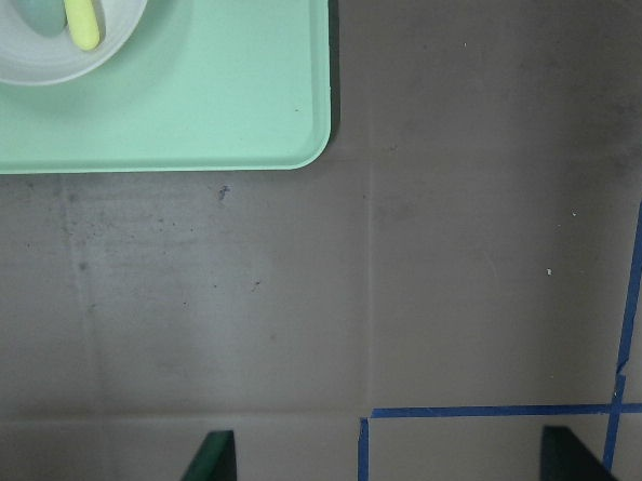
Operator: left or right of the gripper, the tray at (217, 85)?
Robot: left
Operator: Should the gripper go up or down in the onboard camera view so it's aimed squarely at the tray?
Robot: up
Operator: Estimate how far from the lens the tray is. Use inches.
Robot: 15.3
